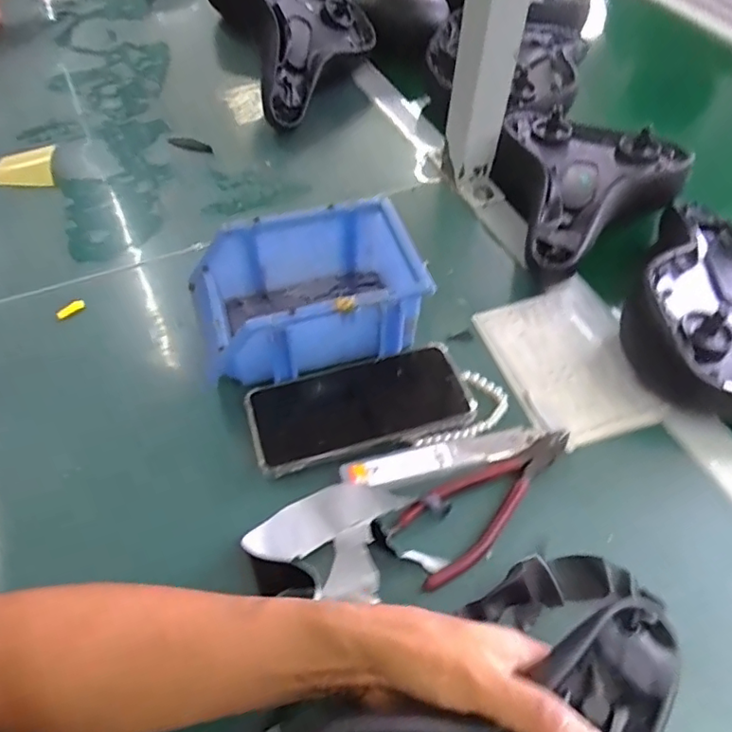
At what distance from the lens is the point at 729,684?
32.8cm

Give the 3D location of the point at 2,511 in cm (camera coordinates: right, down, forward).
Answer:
(-35.3, 14.2, 52.6)

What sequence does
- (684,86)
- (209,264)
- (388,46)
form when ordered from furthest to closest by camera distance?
(684,86) → (388,46) → (209,264)

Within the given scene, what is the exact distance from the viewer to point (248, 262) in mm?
497

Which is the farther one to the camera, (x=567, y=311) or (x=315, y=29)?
(x=315, y=29)

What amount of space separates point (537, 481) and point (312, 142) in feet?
1.618

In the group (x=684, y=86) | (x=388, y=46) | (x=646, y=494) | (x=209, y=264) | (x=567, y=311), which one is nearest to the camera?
(x=646, y=494)

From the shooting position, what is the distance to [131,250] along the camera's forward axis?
57.2 centimetres

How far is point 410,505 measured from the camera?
387 millimetres

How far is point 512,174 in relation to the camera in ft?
2.124

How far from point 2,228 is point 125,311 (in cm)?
21.8

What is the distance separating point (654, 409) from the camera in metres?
0.456

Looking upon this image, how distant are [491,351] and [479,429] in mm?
84

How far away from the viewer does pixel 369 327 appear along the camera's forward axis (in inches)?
17.52

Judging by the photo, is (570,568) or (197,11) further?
(197,11)

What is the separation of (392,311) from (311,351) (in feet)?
0.232

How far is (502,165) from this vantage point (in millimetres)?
638

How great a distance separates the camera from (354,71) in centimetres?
81.4

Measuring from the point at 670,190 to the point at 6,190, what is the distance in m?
0.698

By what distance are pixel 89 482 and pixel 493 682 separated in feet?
1.410

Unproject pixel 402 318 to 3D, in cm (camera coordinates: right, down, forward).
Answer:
(2.8, -3.4, 44.0)

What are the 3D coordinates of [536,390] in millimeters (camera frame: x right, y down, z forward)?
(139, 22, 464)

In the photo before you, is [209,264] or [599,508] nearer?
[599,508]
